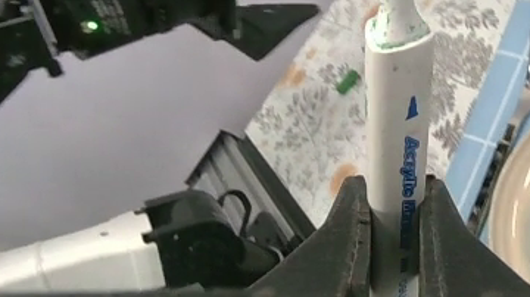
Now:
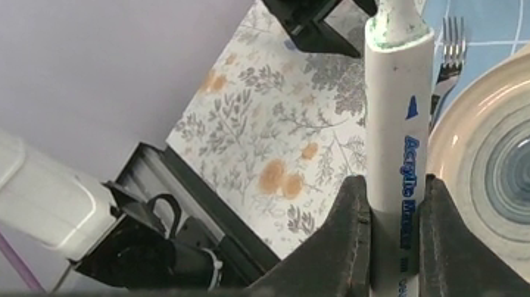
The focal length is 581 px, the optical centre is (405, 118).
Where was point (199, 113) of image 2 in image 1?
[277, 107]
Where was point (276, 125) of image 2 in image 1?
[350, 127]
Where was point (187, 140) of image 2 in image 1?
[265, 132]
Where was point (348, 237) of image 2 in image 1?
on the gripper
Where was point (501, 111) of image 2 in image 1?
out of view
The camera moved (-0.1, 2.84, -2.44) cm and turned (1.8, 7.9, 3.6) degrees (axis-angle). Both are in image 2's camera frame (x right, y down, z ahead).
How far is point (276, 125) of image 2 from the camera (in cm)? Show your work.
In image 1: (350, 127)
Lens distortion: small
Corrected for the turn = (350, 127) rotated by (-1.8, -7.9, -3.6) degrees = (269, 152)
Shift in y = 152 - 125 = 27 px
Pixels from centre = 152 - 118 = 34 px
Depth = (focal length * move down - pixels from centre * move ahead) / shift = (581 * 2.84 - 34 * (-2.44)) / 27 = (1650.04 - (-82.96)) / 27 = 1733 / 27 = 64.2 cm
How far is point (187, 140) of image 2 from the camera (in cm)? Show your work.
In image 1: (265, 132)
Lens distortion: small
Corrected for the turn = (265, 132) rotated by (-1.8, -7.9, -3.6) degrees = (178, 163)
Shift in y = 163 - 140 = 23 px
Pixels from centre = 163 - 118 = 45 px
Depth = (focal length * move down - pixels from centre * move ahead) / shift = (581 * 2.84 - 45 * (-2.44)) / 23 = (1650.04 - (-109.8)) / 23 = 1759.84 / 23 = 76.5 cm
